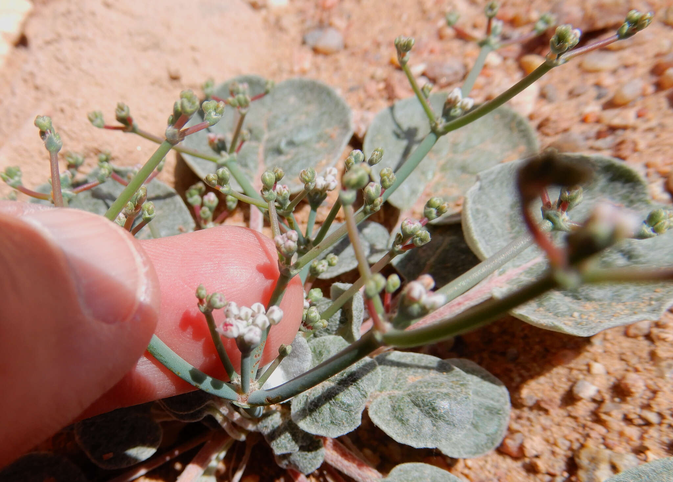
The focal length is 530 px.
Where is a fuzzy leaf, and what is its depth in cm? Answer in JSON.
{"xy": [447, 150], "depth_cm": 6.9}
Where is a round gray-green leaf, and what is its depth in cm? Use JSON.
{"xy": [280, 129], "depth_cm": 7.4}
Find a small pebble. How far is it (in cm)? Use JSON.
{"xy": [445, 72], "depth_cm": 7.9}
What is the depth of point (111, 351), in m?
0.041
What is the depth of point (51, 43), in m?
0.079
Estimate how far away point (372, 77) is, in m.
0.082
